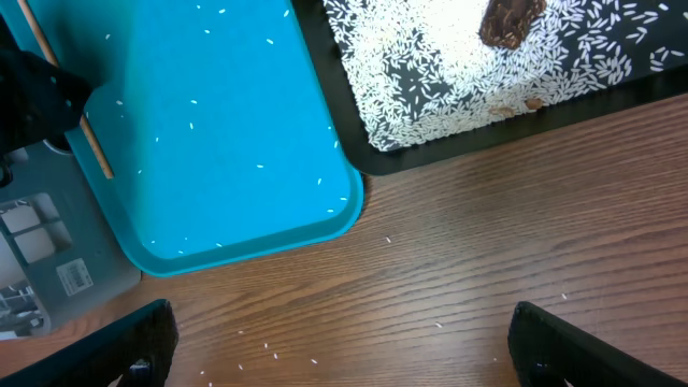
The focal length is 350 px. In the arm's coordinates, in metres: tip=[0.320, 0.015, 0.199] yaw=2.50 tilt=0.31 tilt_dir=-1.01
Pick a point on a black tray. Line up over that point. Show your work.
Black tray: pixel (639, 91)
Spot straight below the gripper: (413, 164)
Offset right in the picture ~ 0.136 m
Offset up in the picture ~ 0.055 m
Picture right, in the arm's axes = (cos(yaw), sin(yaw)) = (cos(2.50), sin(2.50)) = (-0.801, 0.598)
Picture up, in the arm's axes = (-sin(yaw), cos(yaw)) = (-0.598, -0.801)
Move = offset right * picture right + offset up * picture up = 0.136 * (-0.801, 0.598) + 0.055 * (-0.598, -0.801) = (-0.142, 0.037) m
Goal = tip + move = (0.320, 0.015) + (-0.142, 0.037) = (0.178, 0.052) m
Length of the move = sqrt((-0.142)**2 + 0.037**2) = 0.147 m
Lined up before the move (within 0.02 m)? 0.147 >= 0.02, so no
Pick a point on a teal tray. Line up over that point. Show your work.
Teal tray: pixel (234, 187)
Spot straight below the gripper: (413, 164)
Offset right in the picture ~ -0.170 m
Offset up in the picture ~ -0.040 m
Picture right, in the arm's axes = (cos(yaw), sin(yaw)) = (cos(2.50), sin(2.50)) = (-0.801, 0.598)
Picture up, in the arm's axes = (-sin(yaw), cos(yaw)) = (-0.598, -0.801)
Move = offset right * picture right + offset up * picture up = -0.170 * (-0.801, 0.598) + (-0.040) * (-0.598, -0.801) = (0.160, -0.070) m
Goal = tip + move = (0.320, 0.015) + (0.160, -0.070) = (0.480, -0.055) m
Length of the move = sqrt(0.160**2 + (-0.070)**2) = 0.175 m
Lined up before the move (within 0.02 m)? 0.175 >= 0.02, so no
